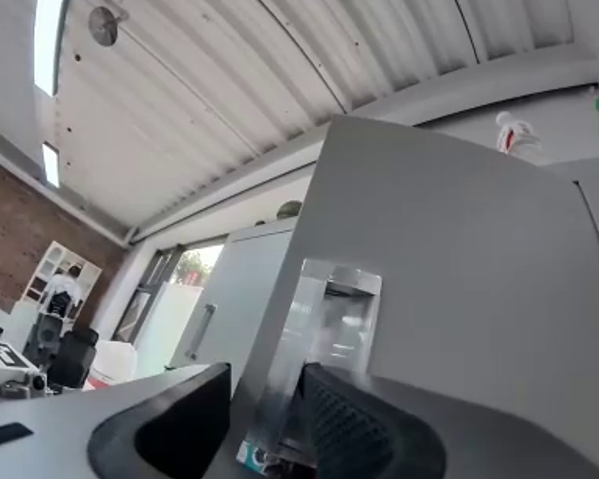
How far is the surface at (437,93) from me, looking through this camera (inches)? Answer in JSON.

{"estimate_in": 35.5}

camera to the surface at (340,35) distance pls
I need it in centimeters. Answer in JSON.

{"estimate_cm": 92.8}

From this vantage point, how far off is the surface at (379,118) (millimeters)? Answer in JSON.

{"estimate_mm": 1064}

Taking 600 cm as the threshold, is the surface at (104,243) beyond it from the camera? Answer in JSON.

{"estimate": false}

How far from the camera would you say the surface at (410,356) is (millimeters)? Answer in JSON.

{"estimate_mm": 109}

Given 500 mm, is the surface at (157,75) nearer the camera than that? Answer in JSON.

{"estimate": false}

